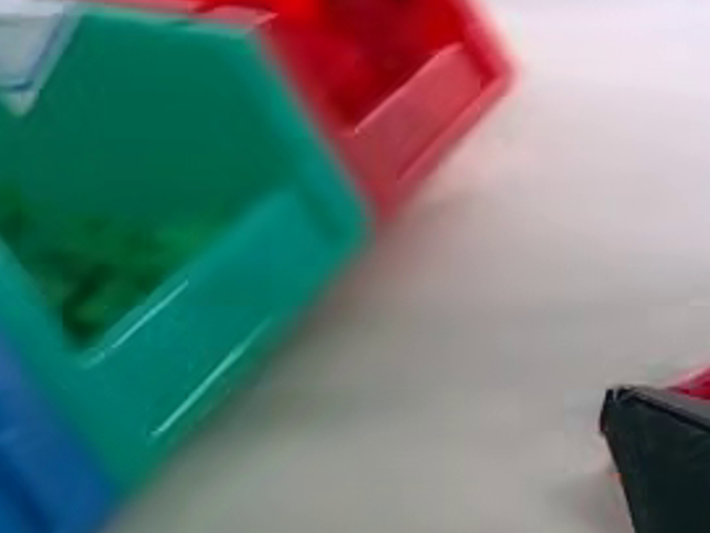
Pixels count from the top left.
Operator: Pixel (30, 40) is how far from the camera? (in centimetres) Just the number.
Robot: 28.4
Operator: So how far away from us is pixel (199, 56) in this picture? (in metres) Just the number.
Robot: 0.267
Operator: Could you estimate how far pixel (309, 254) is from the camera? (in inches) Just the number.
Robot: 10.1
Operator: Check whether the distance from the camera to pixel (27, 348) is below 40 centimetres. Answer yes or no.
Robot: Yes
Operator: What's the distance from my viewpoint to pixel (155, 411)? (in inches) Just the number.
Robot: 7.9
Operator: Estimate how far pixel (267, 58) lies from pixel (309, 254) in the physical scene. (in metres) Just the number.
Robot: 0.052
